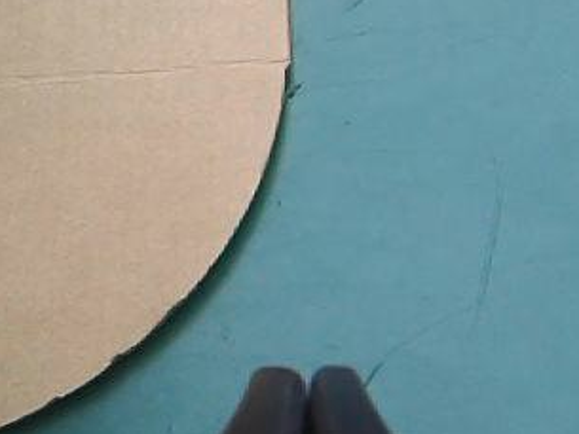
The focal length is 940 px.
The picture puts pixel (564,180) at a depth of 23.2 cm.
The depth at pixel (158,379) is 22.1 cm.
Pixel (247,31) sits deeper in the scene than pixel (397,397), by 3.7 cm.
A straight line from pixel (564,180) to pixel (0,93) would be 14.8 cm long.
The camera is separated from pixel (8,260) by 23.4 cm.
The range from the camera to pixel (513,232) is 22.8 cm.
